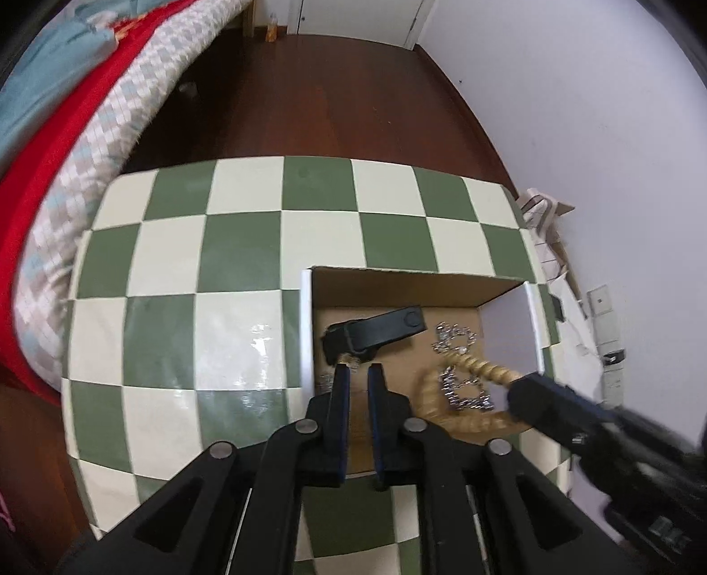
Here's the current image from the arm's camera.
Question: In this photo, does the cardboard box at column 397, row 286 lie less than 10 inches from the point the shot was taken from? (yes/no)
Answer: yes

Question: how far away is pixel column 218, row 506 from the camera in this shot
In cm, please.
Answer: roughly 4.4 centimetres

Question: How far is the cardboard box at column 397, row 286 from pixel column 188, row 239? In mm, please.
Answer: roughly 194 millimetres

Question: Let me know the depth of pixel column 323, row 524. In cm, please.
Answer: roughly 16.4 centimetres

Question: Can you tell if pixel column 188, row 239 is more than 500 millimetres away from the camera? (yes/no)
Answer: no

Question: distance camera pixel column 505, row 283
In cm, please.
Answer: roughly 20.5 centimetres

